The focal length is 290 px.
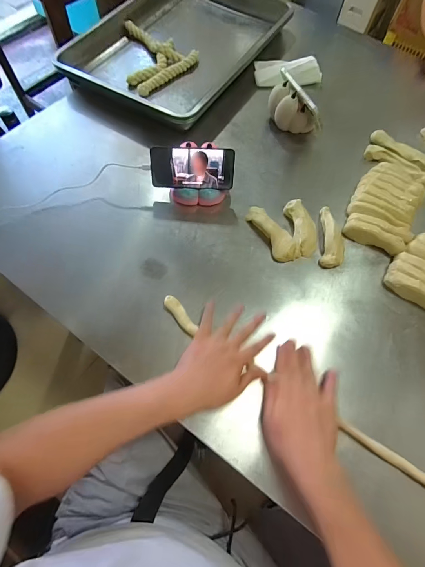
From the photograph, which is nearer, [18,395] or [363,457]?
[363,457]

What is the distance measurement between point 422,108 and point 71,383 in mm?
1463

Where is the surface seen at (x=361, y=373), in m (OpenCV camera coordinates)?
(0.251, 0.151, 0.489)

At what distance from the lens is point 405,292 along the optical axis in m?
0.536

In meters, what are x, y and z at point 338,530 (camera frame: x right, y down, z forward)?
(0.146, 0.286, 0.336)

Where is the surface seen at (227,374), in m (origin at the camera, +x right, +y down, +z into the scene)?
(0.022, 0.137, 0.436)

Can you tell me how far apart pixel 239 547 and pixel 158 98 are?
0.932 metres

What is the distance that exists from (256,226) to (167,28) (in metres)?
0.708

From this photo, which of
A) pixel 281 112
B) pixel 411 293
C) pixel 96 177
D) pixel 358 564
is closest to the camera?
pixel 358 564

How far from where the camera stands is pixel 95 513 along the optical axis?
17.98 inches

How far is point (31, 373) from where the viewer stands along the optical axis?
43.23 inches

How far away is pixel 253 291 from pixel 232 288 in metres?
0.038

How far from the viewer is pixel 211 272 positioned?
0.542 metres

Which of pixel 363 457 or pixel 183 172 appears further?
pixel 183 172

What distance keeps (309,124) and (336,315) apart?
46.6 cm

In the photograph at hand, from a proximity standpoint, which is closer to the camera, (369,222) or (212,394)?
(212,394)

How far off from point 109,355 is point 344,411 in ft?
1.283

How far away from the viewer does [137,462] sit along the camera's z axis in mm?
488

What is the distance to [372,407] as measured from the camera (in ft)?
1.533

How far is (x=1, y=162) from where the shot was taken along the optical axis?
639 mm

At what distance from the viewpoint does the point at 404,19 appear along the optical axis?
59.33 inches

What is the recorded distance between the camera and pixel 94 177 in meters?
0.602

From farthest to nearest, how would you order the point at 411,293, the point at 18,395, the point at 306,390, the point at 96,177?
the point at 18,395
the point at 96,177
the point at 411,293
the point at 306,390
